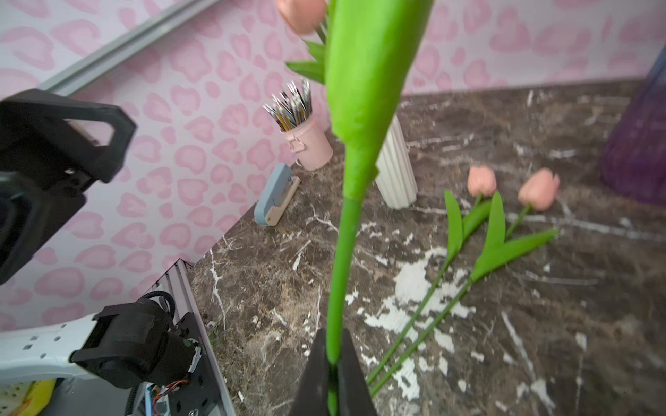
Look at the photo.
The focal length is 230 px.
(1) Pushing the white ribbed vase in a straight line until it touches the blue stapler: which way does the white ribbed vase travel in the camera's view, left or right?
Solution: Left
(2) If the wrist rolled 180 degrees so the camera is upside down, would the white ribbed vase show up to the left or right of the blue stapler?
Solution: Left
